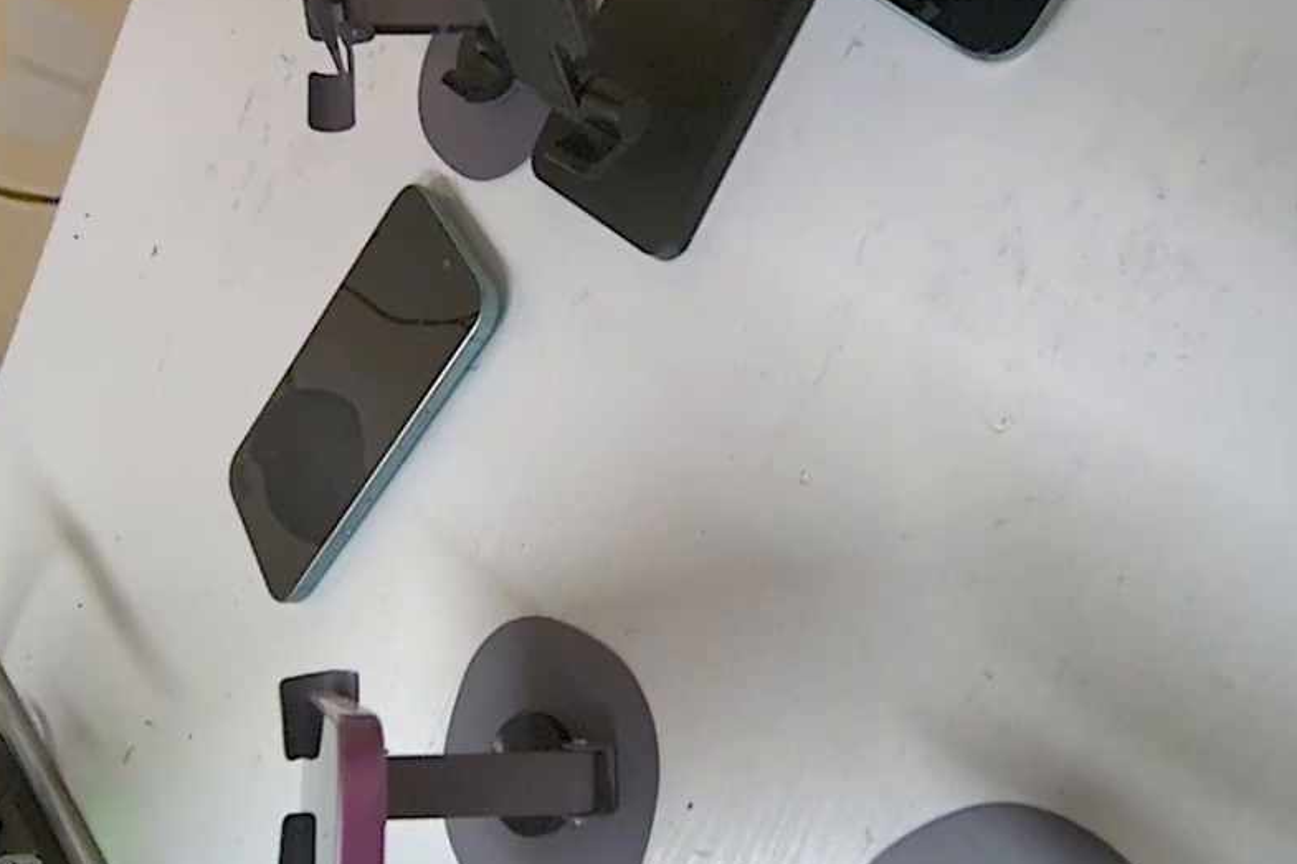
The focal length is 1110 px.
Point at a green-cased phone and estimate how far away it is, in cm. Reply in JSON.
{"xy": [367, 392], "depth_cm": 40.3}
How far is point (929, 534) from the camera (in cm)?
27.0
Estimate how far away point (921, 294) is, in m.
0.282
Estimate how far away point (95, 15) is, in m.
0.656
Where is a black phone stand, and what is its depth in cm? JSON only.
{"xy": [665, 81], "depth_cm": 33.8}
